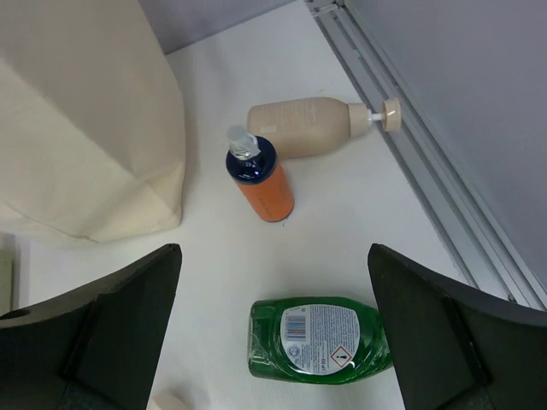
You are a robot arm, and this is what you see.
Q1. Quick one: depth of the dark green bottle (centimetres)? No need to be exact. Spell it out.
A1. thirty-five centimetres

Q2. Along the viewing direction, how far away is the metal rail @ column 410, row 171 (centimetres)? No need to be exact. Spell it out.
A2. forty-six centimetres

Q3. How far away from the viewer does the beige pump bottle sit (centimetres)? No need to be exact. Spell it out.
A3. forty-four centimetres

Q4. Do you have the orange blue-capped bottle in sight? Yes or no?
A4. yes

Q5. How long would a straight line from the surface at column 320, row 154 to the surface at column 91, row 174 be (centimetres)? No need to be exact. Spell it out.
A5. thirty centimetres

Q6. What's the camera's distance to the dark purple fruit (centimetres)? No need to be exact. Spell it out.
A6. no dark purple fruit visible

